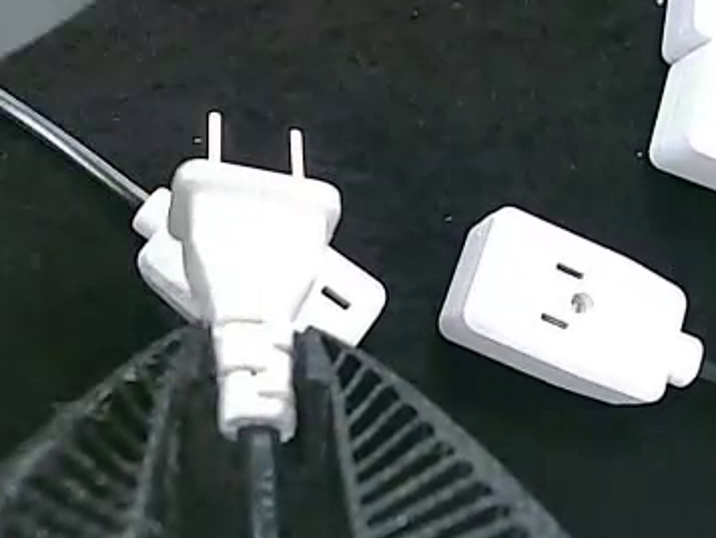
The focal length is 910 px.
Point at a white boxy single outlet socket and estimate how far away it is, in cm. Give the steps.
Location: (562, 306)
Edges: (458, 263), (699, 367)
Span in pixels = sqrt((699 - 458)^2 + (367 - 263)^2) = 262 px
True span ≈ 5.8 cm
Depth = focal length * true span / span in pixels = 910 * 5.8 / 262 = 20.1 cm
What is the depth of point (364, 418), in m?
0.107
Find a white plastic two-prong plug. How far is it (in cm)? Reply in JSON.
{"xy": [251, 225], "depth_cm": 12.7}
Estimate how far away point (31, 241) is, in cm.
20.8
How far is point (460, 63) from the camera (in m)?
0.230
